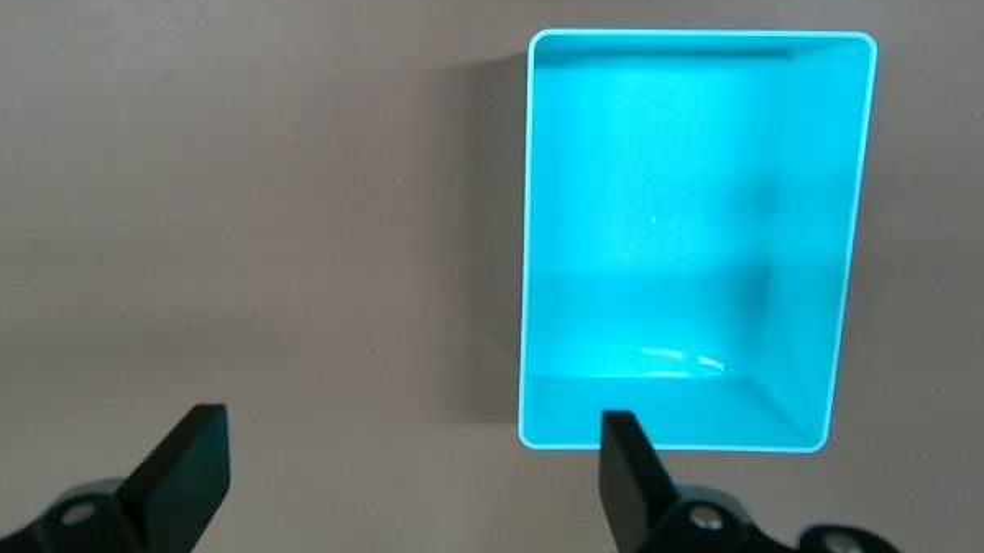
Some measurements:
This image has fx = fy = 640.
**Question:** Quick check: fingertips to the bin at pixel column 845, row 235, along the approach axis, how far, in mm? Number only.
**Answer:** 295

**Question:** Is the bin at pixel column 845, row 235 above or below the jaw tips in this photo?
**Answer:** above

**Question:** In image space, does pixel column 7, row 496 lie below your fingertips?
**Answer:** yes

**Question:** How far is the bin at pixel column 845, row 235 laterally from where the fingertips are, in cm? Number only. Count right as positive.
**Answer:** 29.3

